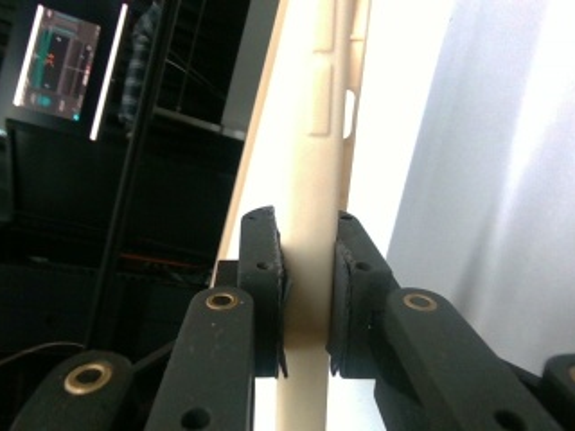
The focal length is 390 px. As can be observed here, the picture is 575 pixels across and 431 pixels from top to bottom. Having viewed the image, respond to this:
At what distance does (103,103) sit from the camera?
1.49 m

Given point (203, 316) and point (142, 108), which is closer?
point (203, 316)

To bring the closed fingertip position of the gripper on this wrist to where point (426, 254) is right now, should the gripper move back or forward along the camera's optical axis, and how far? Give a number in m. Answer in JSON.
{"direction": "forward", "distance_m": 0.077}

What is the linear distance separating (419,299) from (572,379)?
0.03 meters

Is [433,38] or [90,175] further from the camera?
[90,175]

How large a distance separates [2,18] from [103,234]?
1.10m

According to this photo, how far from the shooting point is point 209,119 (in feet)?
6.17

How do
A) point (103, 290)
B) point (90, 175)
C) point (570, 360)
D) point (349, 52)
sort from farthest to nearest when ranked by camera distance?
point (90, 175) → point (103, 290) → point (349, 52) → point (570, 360)

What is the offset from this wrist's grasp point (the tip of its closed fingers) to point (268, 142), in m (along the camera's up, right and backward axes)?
(0.081, -0.022, -0.280)

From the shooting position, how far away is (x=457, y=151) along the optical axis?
7.36 inches

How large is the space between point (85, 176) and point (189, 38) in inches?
34.35

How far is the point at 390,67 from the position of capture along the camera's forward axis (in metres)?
0.24

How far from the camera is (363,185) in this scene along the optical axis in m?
0.24

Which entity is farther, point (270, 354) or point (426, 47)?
point (426, 47)

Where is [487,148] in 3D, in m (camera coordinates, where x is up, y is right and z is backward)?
(0.029, 0.086, -0.174)

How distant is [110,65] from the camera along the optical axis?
4.918 ft

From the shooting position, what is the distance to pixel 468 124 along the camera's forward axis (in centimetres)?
18.5

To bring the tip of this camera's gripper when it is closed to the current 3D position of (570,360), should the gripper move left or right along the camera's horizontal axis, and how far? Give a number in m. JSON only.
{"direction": "right", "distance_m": 0.042}

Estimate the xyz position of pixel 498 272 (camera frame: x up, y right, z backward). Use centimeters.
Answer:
(-2.2, 8.3, -15.8)

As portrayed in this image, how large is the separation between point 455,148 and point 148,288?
1.31 m

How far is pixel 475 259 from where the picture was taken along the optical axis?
16.8cm

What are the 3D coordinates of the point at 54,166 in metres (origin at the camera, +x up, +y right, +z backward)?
(0.180, -0.847, -1.363)

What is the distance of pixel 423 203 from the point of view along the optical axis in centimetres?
19.9

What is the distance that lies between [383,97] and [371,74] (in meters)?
0.03

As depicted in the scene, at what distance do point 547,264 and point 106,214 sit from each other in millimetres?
1598

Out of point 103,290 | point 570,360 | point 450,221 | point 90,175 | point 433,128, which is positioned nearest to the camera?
point 570,360

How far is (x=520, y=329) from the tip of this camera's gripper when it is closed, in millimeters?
95
